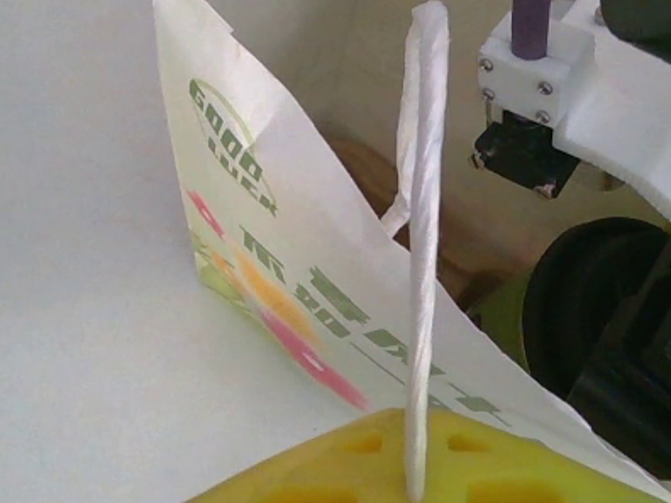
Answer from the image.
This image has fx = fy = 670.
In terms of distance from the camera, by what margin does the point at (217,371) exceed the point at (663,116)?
23.0 cm
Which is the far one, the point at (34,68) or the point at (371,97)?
the point at (34,68)
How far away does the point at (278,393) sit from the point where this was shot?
37.1 cm
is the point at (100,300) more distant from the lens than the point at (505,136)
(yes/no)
yes
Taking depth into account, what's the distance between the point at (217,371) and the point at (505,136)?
25.3 cm
